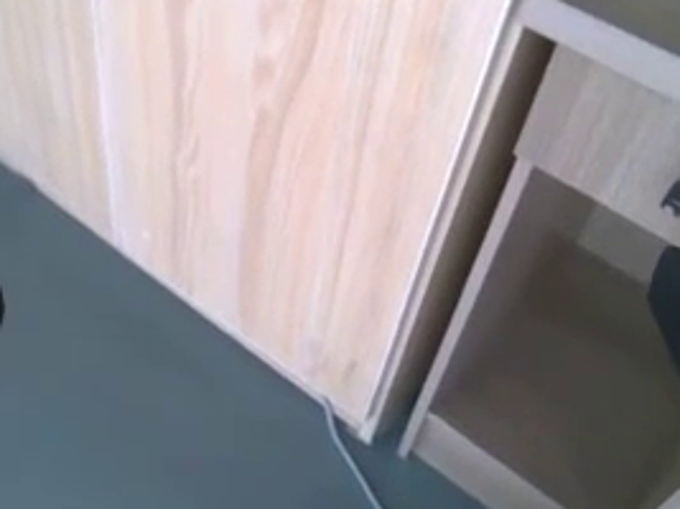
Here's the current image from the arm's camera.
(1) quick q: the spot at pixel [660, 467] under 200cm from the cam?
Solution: yes
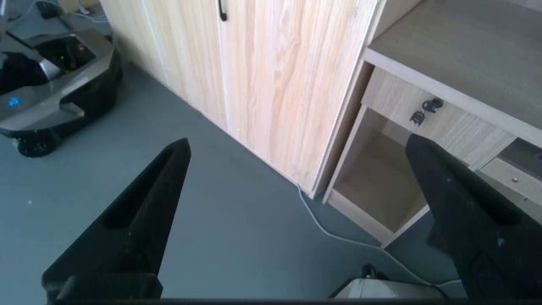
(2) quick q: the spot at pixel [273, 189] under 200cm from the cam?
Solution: yes
